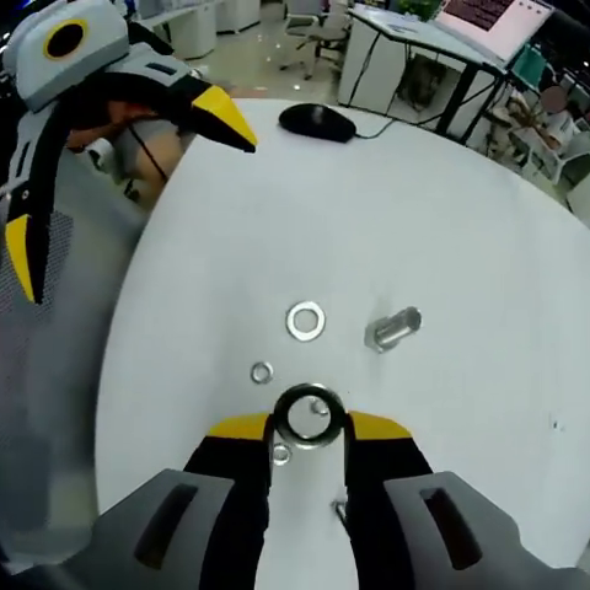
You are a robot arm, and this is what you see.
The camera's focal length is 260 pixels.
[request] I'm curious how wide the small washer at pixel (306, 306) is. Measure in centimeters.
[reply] 3
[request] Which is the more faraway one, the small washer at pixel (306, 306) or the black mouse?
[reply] black mouse
